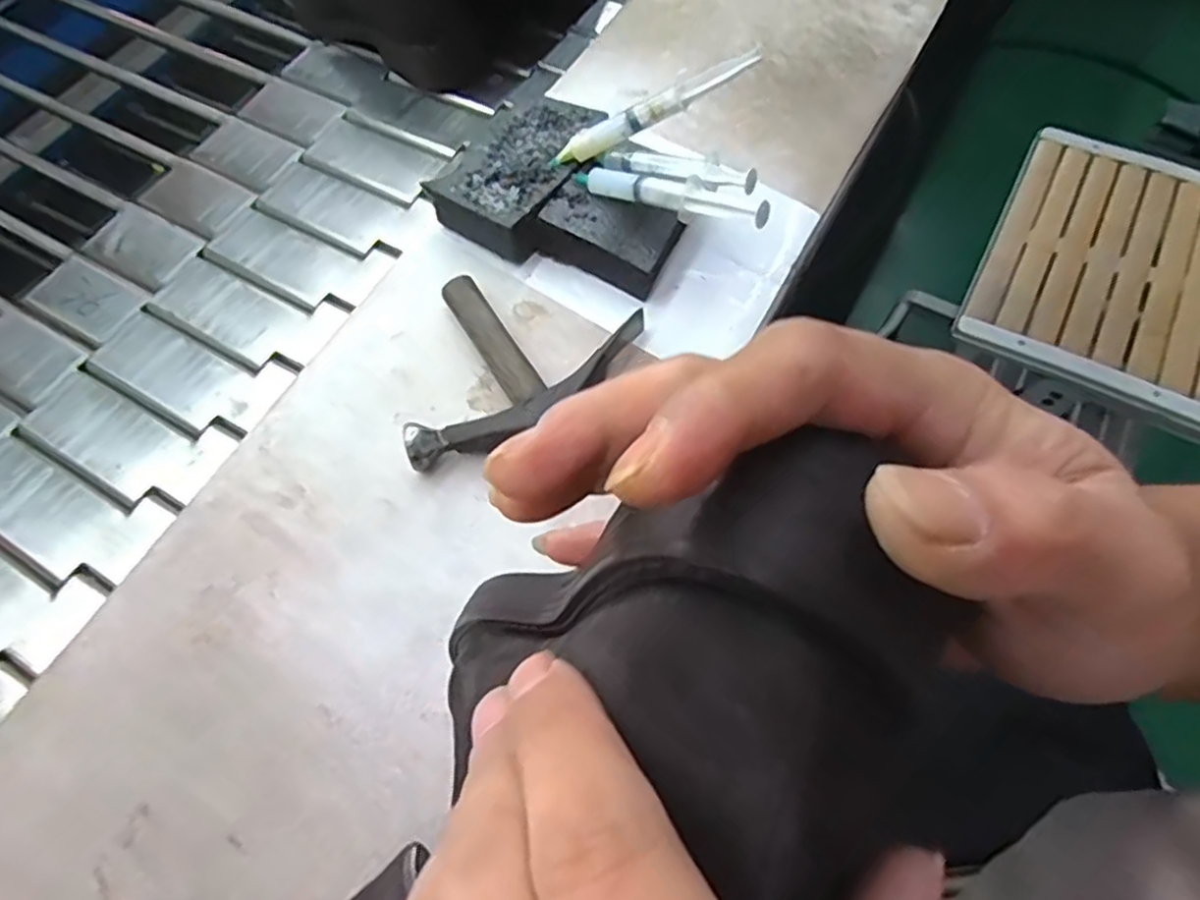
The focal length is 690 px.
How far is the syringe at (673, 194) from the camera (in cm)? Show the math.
Edge pixels: (578, 179), (769, 214)
True size: about 12.3 cm
Size in the image = sqrt((769 - 578)^2 + (214 - 179)^2) = 194 px
Distance = focal length * true size / size in the image = 690 * 12.3 / 194 = 43.7 cm
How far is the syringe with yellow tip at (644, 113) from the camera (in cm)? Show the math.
Edge pixels: (550, 163), (761, 55)
True size: about 15.6 cm
Size in the image = sqrt((761 - 550)^2 + (163 - 55)^2) = 237 px
Distance = focal length * true size / size in the image = 690 * 15.6 / 237 = 45.4 cm
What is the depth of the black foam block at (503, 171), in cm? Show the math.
Edge pixels: (545, 97), (468, 239)
True size: about 11.8 cm
Size in the image = sqrt((545 - 468)^2 + (239 - 97)^2) = 162 px
Distance = focal length * true size / size in the image = 690 * 11.8 / 162 = 50.3 cm
